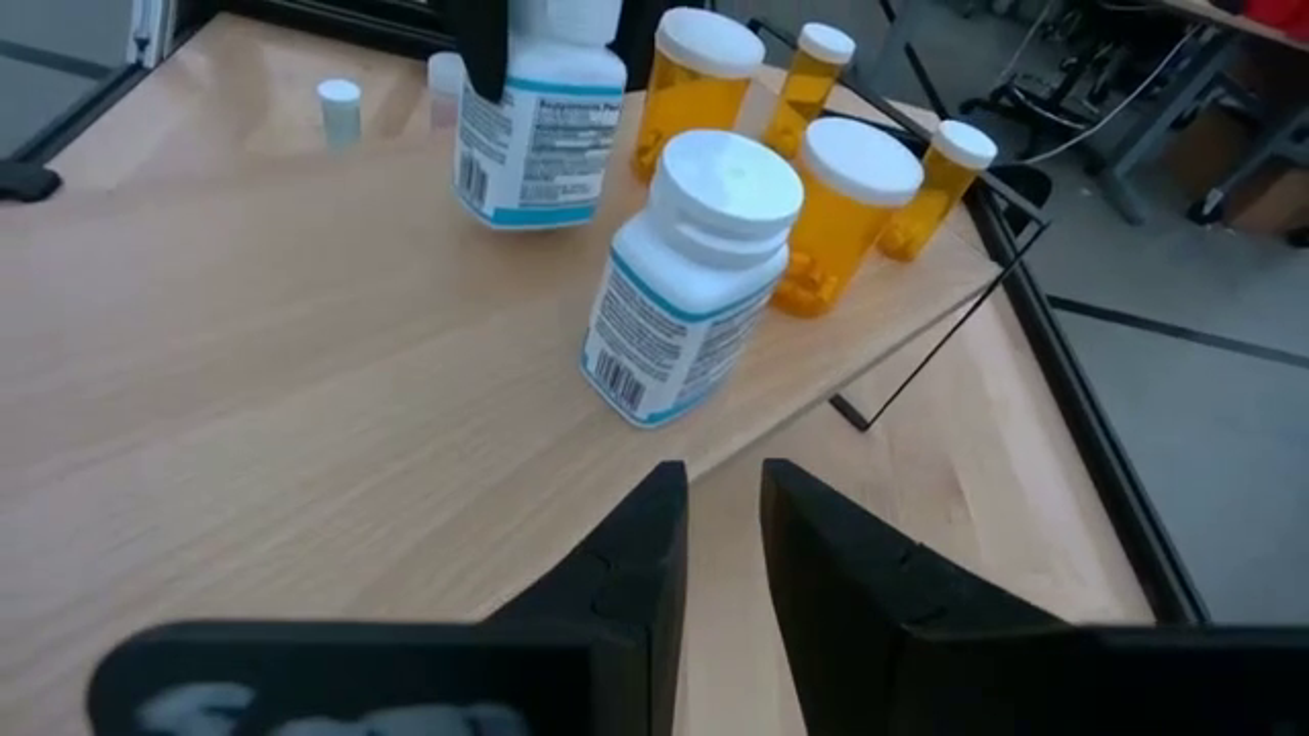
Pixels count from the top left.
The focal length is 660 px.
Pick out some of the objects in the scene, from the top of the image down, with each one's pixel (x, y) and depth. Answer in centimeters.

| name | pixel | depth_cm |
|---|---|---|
| small clear vial | [823, 50] | 30.4 |
| small clear vial | [340, 99] | 42.9 |
| small clear vial | [958, 152] | 27.1 |
| small clear vial | [853, 174] | 22.1 |

